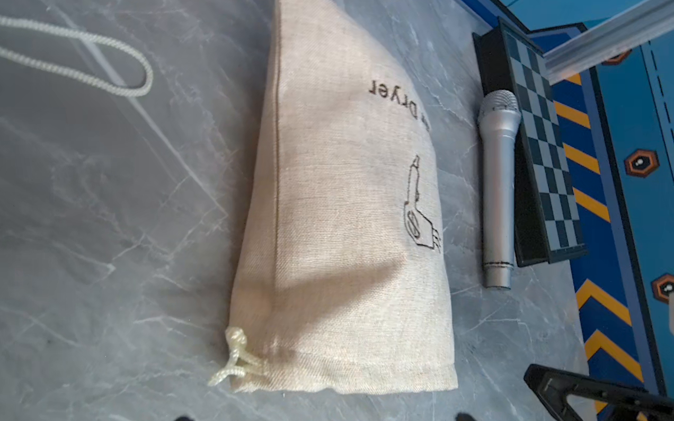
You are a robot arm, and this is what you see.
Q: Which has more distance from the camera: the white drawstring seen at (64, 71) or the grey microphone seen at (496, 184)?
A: The grey microphone, it's more distant.
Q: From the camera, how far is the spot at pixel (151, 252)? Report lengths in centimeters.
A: Roughly 18.9 centimeters.
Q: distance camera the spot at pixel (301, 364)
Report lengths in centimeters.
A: The depth is 16.4 centimeters.
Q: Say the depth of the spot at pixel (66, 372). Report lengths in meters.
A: That's 0.155 meters.
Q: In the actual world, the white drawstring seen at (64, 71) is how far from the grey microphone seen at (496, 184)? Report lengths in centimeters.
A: Around 41.1 centimeters.
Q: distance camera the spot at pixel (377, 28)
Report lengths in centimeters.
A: The depth is 37.7 centimeters.
